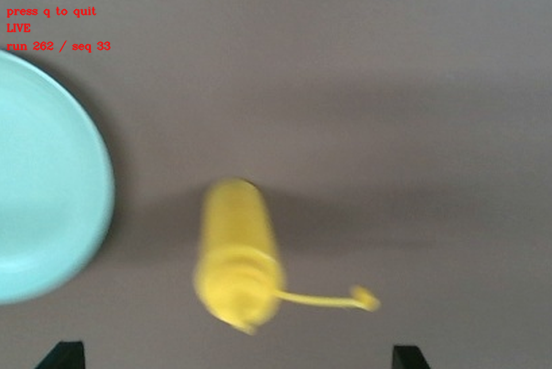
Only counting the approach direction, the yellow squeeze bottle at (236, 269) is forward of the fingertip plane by 12.8 cm.
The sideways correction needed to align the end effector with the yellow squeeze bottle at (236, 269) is 1.1 cm to the left.
